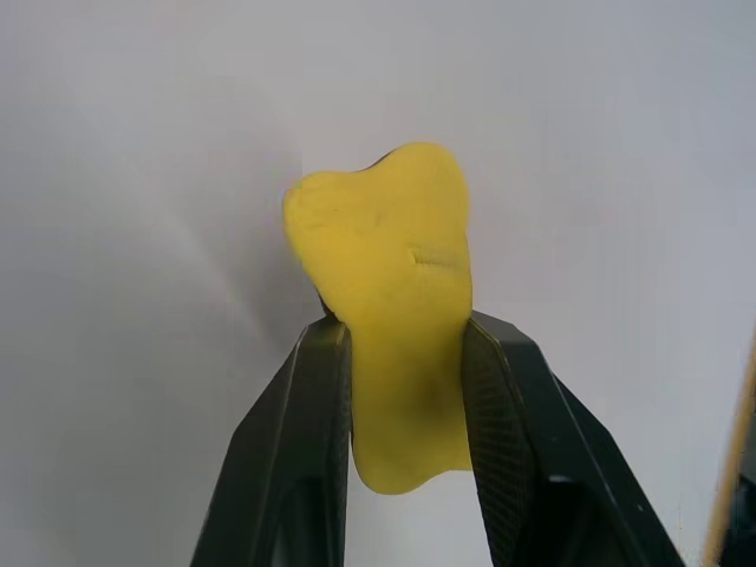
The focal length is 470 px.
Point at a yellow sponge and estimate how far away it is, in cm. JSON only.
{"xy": [376, 235], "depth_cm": 8.7}
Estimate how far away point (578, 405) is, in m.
0.064
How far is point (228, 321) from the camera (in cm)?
13.1
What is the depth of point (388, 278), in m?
0.087
